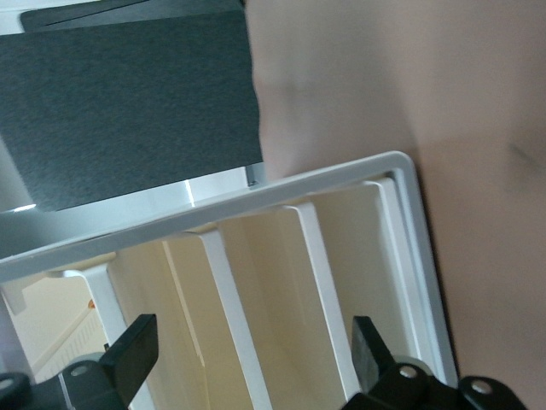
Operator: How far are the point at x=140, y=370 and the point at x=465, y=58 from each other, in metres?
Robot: 0.226 metres
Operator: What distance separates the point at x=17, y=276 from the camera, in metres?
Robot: 0.190 metres
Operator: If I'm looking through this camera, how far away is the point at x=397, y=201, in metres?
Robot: 0.247 metres
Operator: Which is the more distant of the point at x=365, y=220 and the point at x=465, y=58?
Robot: The point at x=365, y=220
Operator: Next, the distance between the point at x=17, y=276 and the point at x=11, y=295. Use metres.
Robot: 0.027 metres
